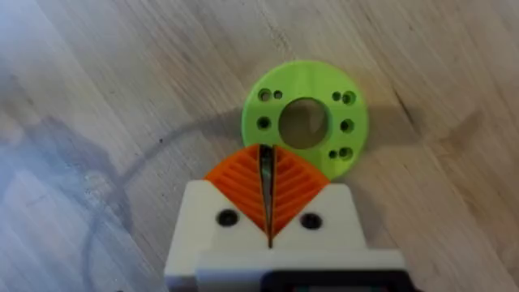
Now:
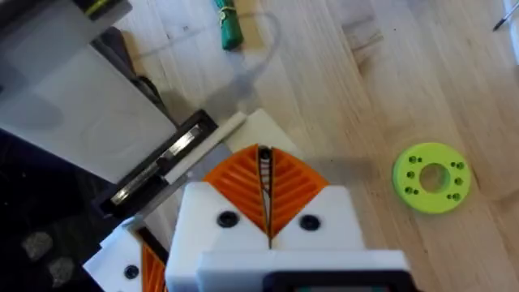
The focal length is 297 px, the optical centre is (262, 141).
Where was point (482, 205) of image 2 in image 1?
[423, 151]
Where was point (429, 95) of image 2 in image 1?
out of view
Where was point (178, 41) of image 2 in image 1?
out of view
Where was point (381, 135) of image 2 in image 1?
[231, 73]
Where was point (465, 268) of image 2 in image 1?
[413, 257]
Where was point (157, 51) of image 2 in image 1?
out of view
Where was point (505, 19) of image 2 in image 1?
out of view
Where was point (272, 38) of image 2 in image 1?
out of view
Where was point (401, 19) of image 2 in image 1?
out of view
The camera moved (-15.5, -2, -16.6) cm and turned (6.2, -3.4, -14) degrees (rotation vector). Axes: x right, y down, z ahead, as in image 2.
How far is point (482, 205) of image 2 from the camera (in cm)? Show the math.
Same point in image 1: (423, 151)
Lens distortion: small
Corrected for the turn = (423, 151) rotated by (-6.2, 3.4, 14) degrees = (438, 227)
Shift in x = 438 - 482 = -44 px
Pixels from centre = 438 - 262 = 176 px
Depth = (focal length * move right - pixels from centre * move ahead) / shift = (297 * (-15.5) - 176 * (-16.6)) / (-44) = (-4603.5 - (-2921.6)) / (-44) = -1681.9 / (-44) = 38.2 cm
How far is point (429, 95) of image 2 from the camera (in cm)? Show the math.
Same point in image 1: out of view, so can't triangulate
Estimated depth ≈ 38.8 cm
